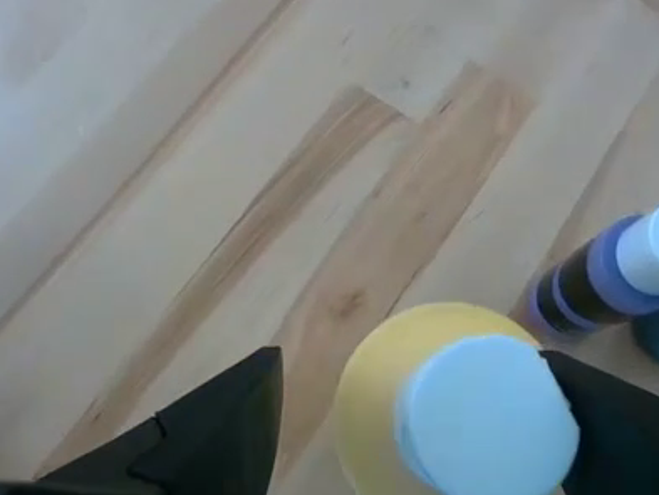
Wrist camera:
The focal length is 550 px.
<question>After turning the printed photo 180 degrees, which side of the white cap near (x=467, y=423) is the purple bottle near (x=626, y=281) on, left or right?</question>
<answer>left</answer>
<question>If the white cap near (x=467, y=423) and the purple bottle near (x=626, y=281) swapped places, on which side of the white cap near (x=467, y=423) would the purple bottle near (x=626, y=281) then be in the image, left or right?</question>
<answer>left</answer>
<question>At a constant speed, which of the white cap near (x=467, y=423) or the purple bottle near (x=626, y=281) would the camera reach sooner if heading straight for it?</question>
<answer>the white cap</answer>
